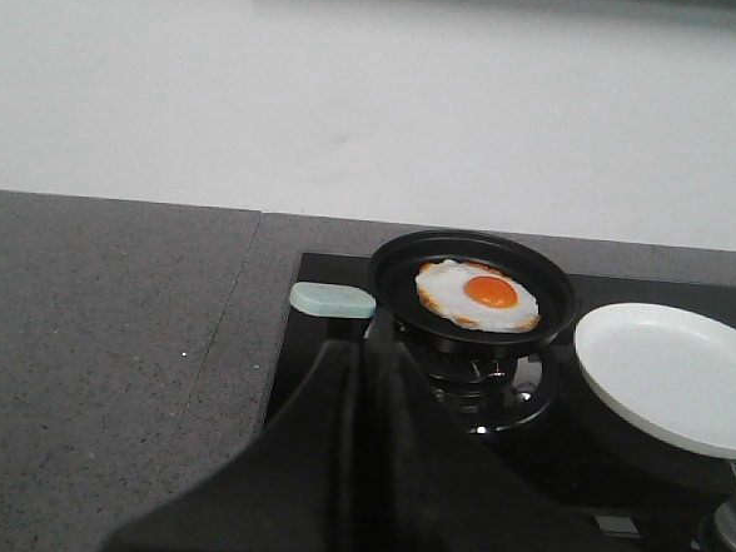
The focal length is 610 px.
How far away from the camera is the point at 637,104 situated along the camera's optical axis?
0.683m

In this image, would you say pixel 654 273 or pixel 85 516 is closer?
pixel 85 516

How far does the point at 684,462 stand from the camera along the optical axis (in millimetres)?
462

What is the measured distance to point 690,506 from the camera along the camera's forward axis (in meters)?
0.427

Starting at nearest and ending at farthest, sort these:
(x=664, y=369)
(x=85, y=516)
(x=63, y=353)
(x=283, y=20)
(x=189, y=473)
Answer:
(x=85, y=516) < (x=189, y=473) < (x=63, y=353) < (x=664, y=369) < (x=283, y=20)

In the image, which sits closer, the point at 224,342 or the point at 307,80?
the point at 224,342

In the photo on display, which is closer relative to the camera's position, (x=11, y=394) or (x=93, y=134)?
(x=11, y=394)

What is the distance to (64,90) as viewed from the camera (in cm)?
68.7

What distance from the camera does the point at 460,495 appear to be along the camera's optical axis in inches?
2.71

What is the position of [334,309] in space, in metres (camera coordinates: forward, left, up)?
(0.409, 0.022, -0.022)

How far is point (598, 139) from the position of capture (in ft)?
2.320

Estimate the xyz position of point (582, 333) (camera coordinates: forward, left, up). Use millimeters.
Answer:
(553, -192, -51)

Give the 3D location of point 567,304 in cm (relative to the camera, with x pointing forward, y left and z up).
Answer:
(47.1, -15.2, -2.2)

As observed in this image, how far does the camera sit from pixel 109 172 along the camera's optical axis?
2.428 ft

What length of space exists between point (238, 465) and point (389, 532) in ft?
0.066

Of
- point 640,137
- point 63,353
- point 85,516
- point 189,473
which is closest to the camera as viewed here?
point 85,516

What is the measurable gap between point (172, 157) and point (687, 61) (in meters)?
0.591

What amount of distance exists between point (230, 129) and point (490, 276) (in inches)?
14.41

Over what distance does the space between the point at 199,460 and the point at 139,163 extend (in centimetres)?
42.9

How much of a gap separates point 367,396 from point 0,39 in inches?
28.61

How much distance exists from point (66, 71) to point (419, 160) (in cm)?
40.8

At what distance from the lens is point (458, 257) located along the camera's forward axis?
54.9 centimetres

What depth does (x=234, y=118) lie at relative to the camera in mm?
701
